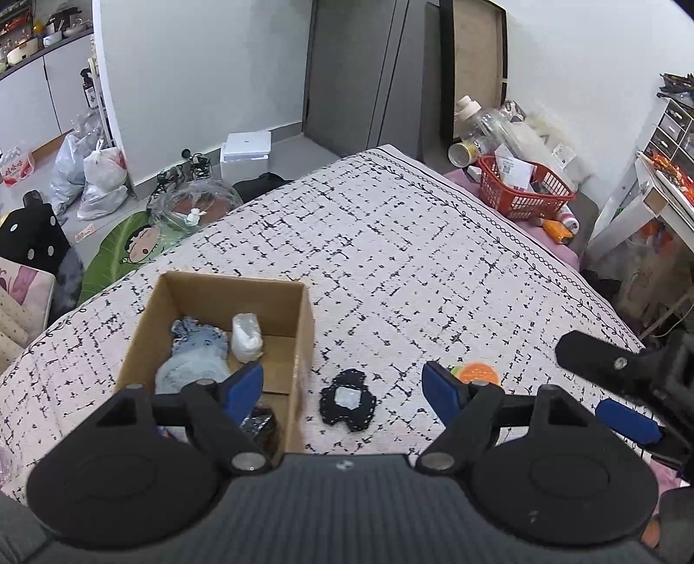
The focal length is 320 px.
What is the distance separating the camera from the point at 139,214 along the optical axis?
1.03 metres

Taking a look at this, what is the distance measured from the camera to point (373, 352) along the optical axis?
1.143ft

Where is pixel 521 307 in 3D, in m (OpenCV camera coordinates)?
(0.249, 0.025, 0.404)

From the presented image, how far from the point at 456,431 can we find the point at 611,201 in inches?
37.14

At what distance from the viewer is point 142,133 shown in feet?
3.07

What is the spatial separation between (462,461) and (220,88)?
4.566ft

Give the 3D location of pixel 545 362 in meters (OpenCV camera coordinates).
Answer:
(0.257, 0.092, 0.346)

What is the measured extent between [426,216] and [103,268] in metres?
1.02

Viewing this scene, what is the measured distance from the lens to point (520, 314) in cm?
39.7

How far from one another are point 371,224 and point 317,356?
0.714 feet

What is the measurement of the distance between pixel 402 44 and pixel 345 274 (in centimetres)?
99.0

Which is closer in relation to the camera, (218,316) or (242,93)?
(218,316)

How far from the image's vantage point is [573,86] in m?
0.58

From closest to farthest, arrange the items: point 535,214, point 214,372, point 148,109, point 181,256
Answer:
point 214,372 < point 181,256 < point 535,214 < point 148,109

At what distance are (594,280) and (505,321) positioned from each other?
629 mm

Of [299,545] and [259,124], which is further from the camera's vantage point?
[259,124]

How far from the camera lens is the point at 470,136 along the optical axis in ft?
2.12

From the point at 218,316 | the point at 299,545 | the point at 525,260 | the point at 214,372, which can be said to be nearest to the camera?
the point at 299,545

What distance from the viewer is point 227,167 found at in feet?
3.65

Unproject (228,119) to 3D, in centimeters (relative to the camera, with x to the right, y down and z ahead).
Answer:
(-48.7, -72.5, 117.4)

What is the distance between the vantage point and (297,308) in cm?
30.2

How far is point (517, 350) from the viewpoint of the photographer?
14.10 inches

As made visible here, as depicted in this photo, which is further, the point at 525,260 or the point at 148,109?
the point at 148,109
